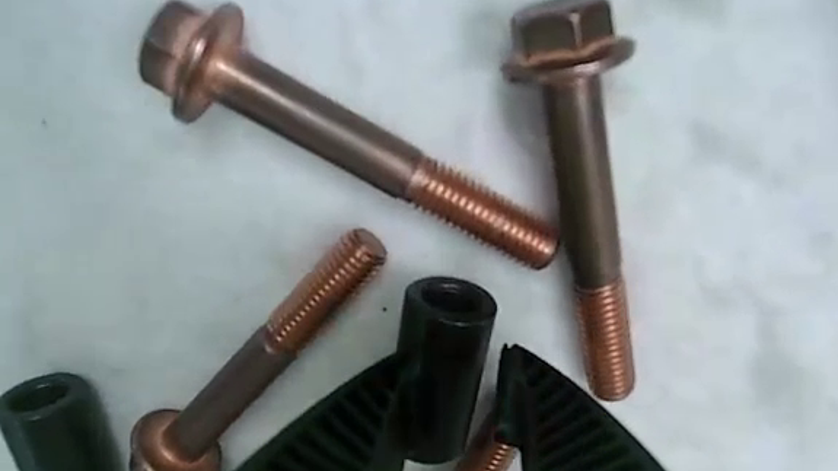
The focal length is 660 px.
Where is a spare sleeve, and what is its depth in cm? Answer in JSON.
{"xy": [59, 448], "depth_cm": 15.1}
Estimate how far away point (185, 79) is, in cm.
11.5
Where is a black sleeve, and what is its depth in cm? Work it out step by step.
Position in the image: (442, 382)
Edge pixels: (416, 461), (456, 278)
Size in pixels = √((456 - 416)² + (461 - 278)²) = 187 px
Physical size ≈ 3.7 cm
Depth = focal length × physical size / size in pixels = 660 × 3.7 / 187 = 13.1 cm
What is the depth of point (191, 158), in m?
0.133
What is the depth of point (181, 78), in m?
0.115
